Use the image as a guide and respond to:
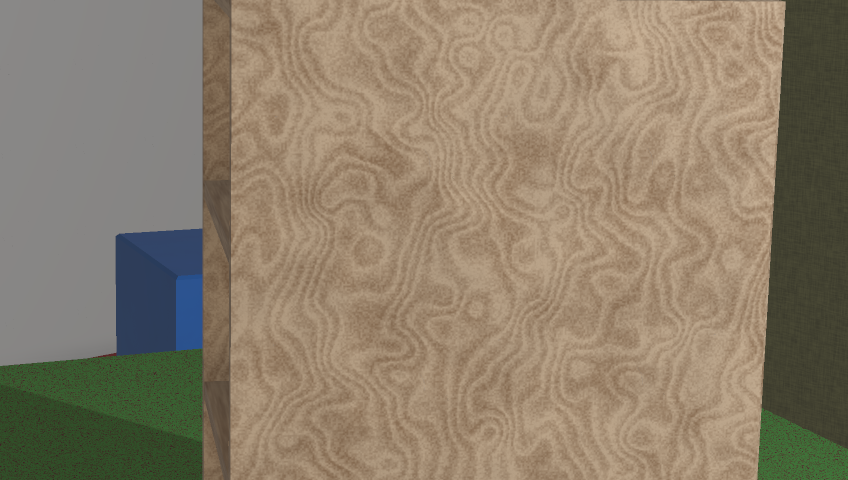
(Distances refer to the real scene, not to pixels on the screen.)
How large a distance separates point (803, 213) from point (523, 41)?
9.919ft

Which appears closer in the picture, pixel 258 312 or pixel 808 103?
pixel 258 312

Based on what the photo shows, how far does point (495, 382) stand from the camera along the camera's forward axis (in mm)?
1120

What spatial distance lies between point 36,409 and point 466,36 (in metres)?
0.84

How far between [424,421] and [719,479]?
18.6 centimetres

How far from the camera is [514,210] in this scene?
110.1 centimetres

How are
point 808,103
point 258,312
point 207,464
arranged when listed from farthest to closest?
point 808,103 → point 207,464 → point 258,312

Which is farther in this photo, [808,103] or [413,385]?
[808,103]

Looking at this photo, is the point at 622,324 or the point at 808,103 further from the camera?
the point at 808,103

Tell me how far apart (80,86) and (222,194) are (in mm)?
3350

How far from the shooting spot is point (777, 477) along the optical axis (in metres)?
1.63

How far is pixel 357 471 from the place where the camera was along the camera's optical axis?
1116mm

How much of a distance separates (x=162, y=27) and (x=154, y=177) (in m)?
0.36

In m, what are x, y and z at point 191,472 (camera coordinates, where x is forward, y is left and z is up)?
(1.608, 0.194, -0.194)

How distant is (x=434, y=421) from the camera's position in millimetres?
1119

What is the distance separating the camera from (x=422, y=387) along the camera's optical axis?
1.11 meters

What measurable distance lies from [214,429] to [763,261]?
0.36 metres

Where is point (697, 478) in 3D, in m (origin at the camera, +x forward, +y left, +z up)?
(1.155, -0.164, -0.143)

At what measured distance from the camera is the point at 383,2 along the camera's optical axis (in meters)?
1.06

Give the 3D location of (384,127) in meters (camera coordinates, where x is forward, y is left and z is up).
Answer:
(1.078, 0.022, 0.063)

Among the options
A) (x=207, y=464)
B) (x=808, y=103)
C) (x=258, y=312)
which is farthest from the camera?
(x=808, y=103)

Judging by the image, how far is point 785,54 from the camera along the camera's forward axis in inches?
157.43

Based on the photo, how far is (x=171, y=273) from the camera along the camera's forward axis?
2202 mm
